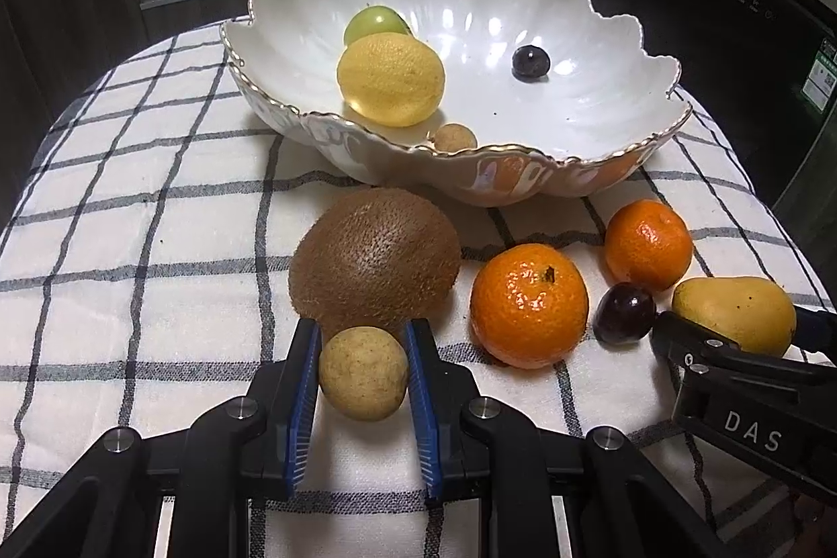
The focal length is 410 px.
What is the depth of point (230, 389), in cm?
14.5
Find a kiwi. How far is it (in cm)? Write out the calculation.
Location: (379, 258)
Edges: (322, 215), (424, 316)
Apparent size = √((424 − 322)² + (316 − 215)²) = 144 px
Actual size ≈ 5.0 cm
Depth = focal length × actual size ÷ apparent size = 410 × 5.0 ÷ 144 = 14.2 cm
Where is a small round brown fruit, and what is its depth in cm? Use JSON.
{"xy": [361, 364], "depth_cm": 10.3}
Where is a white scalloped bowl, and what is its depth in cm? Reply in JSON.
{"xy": [574, 131], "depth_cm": 23.6}
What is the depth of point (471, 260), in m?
0.186
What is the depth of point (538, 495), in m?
0.052
